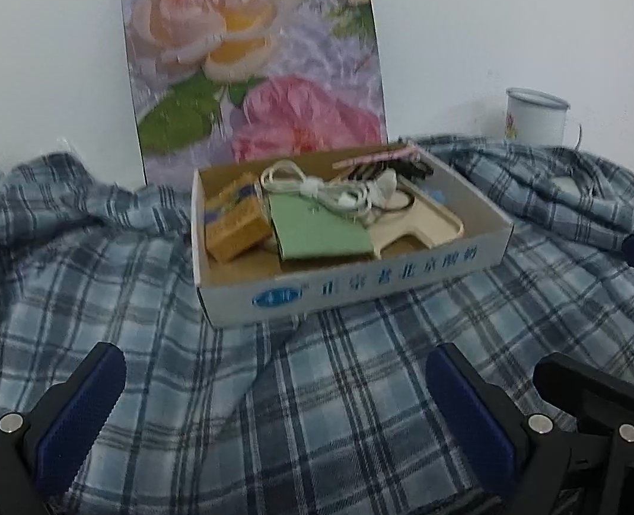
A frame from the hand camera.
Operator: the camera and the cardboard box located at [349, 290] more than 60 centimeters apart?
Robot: no
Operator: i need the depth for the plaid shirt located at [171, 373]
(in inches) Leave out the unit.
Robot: 7.5
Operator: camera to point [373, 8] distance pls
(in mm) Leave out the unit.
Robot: 399
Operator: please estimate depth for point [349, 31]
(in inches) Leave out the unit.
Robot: 14.4
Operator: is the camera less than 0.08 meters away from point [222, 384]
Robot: no
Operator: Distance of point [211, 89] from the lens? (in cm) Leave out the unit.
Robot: 36.3
